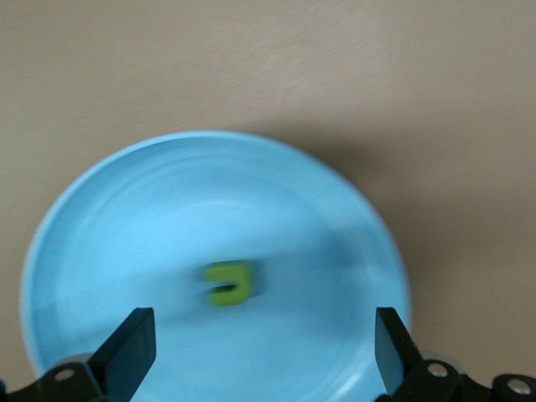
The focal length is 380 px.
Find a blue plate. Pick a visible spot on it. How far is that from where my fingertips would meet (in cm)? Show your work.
Where the fingertips would meet: pixel (266, 315), depth ≈ 16.4 cm
Blue plate: pixel (124, 229), depth ≈ 20.1 cm
Forward = object depth - fingertip depth = 20.1 - 16.4 = 3.7 cm
Right of the fingertips ≈ -7.9 cm
Down from the fingertips ≈ -3.3 cm
Total distance = √(forward² + right² + down²) = √(3.7² + (-7.9)² + (-3.3)²) = 9.3 cm
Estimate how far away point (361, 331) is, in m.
0.20
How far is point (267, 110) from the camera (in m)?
0.20
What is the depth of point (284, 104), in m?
0.20
